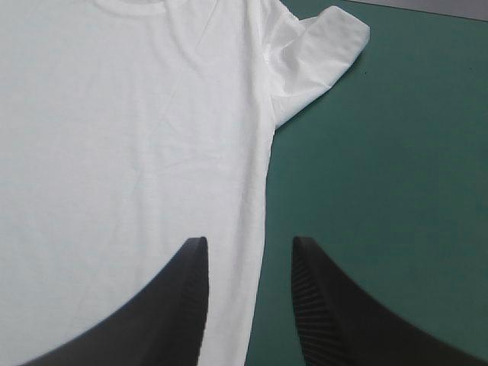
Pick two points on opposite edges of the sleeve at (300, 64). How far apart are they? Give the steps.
True size ≈ 11.7 cm
Edges: (266, 64), (351, 64)
Apparent size = 351 - 266 = 85 px
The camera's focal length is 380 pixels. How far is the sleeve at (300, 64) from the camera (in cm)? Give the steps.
Distance from the camera = focal length · true size / apparent size = 380 · 11.7 / 85 = 52.3 cm
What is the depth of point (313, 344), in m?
0.092
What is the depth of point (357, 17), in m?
0.570
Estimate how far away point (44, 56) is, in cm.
52.0
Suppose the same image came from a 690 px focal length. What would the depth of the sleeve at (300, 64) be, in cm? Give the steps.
Distance from the camera = focal length · true size / apparent size = 690 · 11.7 / 85 = 95.0 cm
